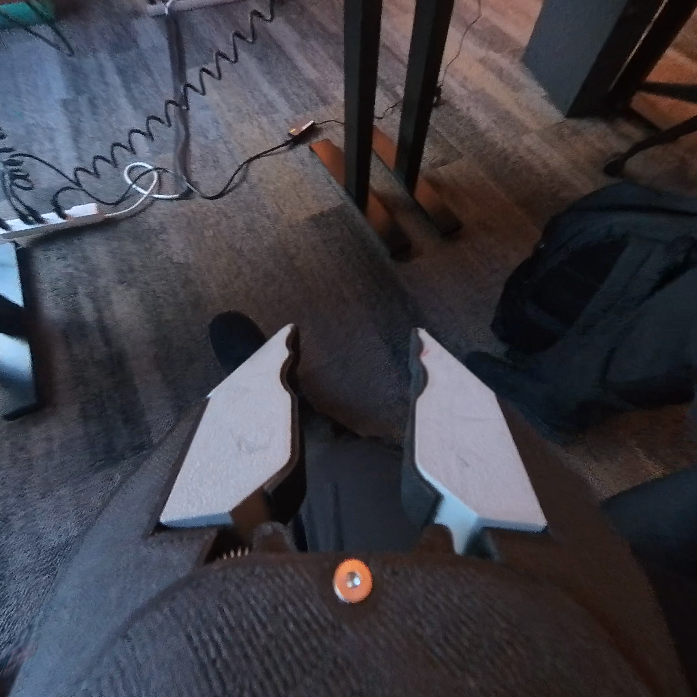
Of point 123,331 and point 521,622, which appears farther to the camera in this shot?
point 123,331

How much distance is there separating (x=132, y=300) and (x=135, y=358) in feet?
0.60

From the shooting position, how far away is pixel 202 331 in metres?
0.87

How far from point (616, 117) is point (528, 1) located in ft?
3.18

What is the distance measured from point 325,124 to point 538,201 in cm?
83.4

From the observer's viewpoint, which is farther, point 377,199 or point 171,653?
point 377,199

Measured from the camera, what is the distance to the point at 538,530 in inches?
2.31

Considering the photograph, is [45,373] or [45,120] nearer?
[45,373]

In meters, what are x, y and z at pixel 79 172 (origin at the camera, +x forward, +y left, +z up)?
(1.132, 0.917, 0.595)

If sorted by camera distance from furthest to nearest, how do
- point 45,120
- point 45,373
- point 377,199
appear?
point 45,120, point 377,199, point 45,373

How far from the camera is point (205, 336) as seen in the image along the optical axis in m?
0.86

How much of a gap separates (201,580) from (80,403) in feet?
3.18

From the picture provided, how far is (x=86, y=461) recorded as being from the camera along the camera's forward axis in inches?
28.54

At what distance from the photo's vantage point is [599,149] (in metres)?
1.20

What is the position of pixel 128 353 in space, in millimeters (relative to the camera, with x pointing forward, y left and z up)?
(841, 572, -16)

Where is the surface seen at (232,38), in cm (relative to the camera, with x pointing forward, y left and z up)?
(151.4, 52.6, 140.2)

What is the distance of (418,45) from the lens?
2.609 feet

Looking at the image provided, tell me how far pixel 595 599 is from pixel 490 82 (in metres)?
1.86

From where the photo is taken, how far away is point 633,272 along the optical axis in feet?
1.62

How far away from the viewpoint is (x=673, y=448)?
0.73 metres

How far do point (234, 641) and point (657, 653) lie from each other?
0.198ft

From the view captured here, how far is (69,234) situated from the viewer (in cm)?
101.2

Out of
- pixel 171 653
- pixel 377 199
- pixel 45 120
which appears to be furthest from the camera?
pixel 45 120
